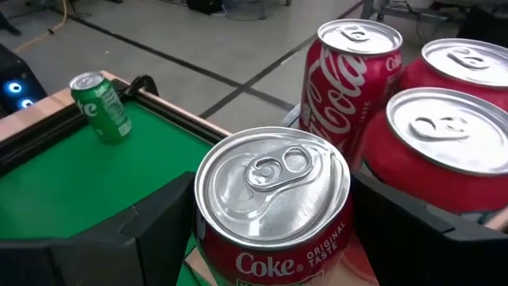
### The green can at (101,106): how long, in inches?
5.1 inches, roughly.

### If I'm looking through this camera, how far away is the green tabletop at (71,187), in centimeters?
Its depth is about 42.5 centimeters.

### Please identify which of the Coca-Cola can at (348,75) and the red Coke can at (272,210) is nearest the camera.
It's the red Coke can.

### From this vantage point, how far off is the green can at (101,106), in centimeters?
Around 43.3 centimeters.

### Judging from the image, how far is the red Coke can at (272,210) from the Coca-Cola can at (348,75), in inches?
Close to 4.5 inches.

